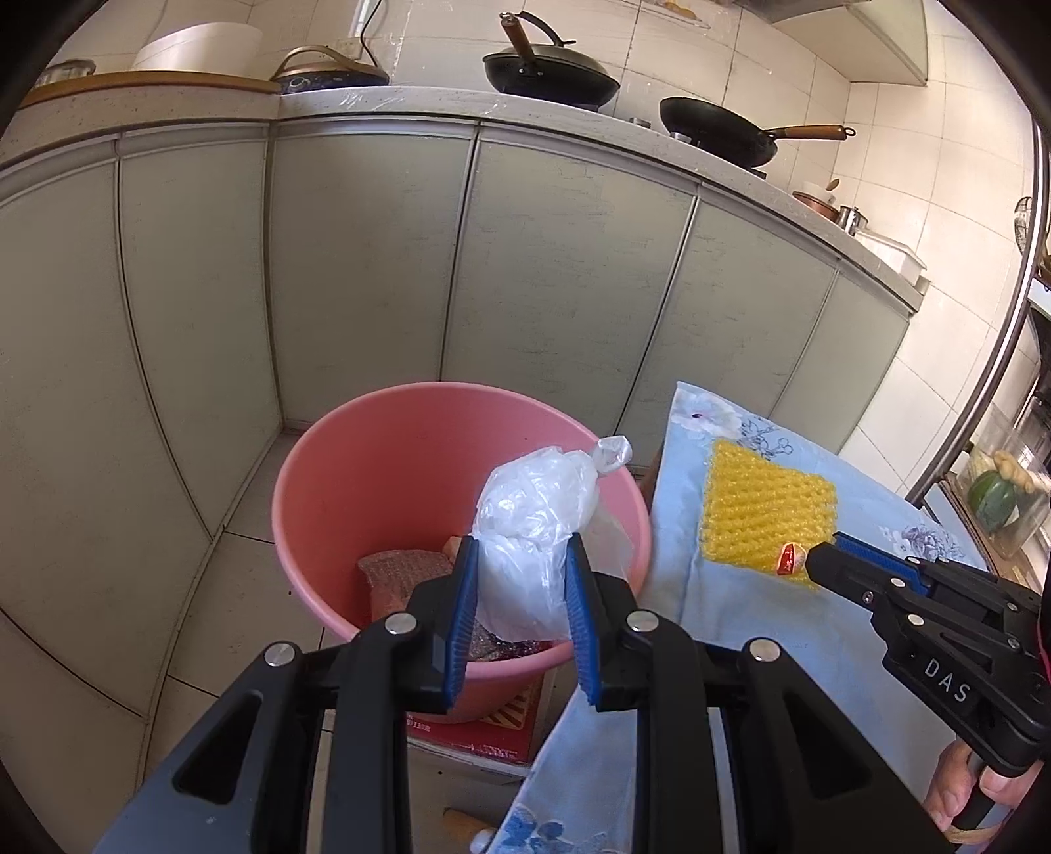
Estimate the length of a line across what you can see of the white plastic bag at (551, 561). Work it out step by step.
Actual size ≈ 6.2 cm
Endpoints: (550, 447), (553, 640)
Size in pixels = √((553 - 550)² + (640 - 447)²) = 193 px
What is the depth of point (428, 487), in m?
0.35
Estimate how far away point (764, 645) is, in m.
0.06
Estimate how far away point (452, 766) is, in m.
0.44
